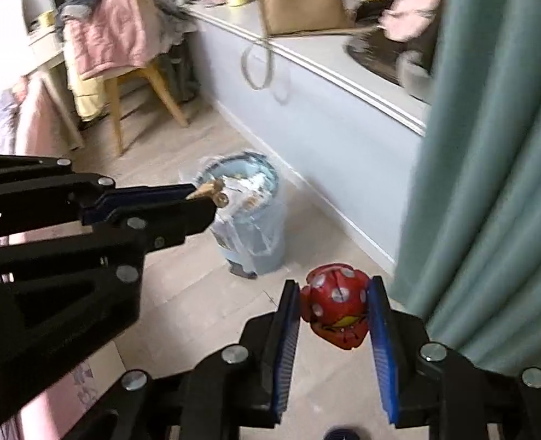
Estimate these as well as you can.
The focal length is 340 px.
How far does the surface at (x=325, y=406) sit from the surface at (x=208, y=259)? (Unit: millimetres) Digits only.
617
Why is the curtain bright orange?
The curtain isn't orange; it is a muted blue-green.
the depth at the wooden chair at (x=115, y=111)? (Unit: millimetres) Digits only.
1504
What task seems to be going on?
Throwing a crumpled item into the trash
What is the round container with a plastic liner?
It is a trash bin.
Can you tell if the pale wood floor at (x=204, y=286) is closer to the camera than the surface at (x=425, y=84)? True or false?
false
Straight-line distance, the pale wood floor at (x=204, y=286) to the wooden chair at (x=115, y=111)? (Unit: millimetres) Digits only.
1032
